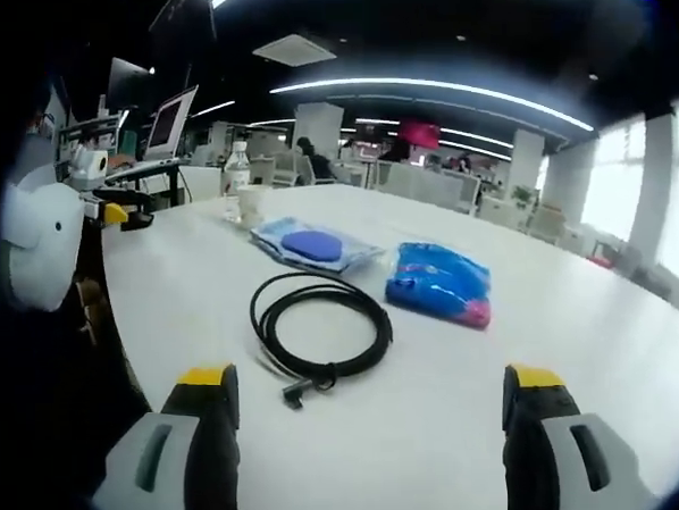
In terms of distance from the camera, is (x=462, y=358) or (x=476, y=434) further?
(x=462, y=358)

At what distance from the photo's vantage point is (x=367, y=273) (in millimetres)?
358

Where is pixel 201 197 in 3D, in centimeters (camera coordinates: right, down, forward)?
(-124.9, -51.9, 185.7)

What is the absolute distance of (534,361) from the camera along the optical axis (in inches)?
7.41

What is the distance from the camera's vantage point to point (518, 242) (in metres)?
0.708

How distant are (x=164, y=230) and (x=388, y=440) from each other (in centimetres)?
56.5

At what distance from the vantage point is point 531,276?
420 millimetres

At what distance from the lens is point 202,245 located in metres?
0.385

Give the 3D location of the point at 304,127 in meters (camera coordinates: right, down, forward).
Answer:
(-0.748, -2.548, 4.318)

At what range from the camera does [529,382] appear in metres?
0.064

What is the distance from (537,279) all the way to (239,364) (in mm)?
585

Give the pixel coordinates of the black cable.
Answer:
[319,320]

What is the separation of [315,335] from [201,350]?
11.4 centimetres

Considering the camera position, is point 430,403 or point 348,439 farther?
point 430,403

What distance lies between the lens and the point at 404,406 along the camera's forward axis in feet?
0.511

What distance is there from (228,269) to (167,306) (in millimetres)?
113

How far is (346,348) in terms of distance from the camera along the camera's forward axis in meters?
0.214

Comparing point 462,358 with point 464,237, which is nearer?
point 462,358
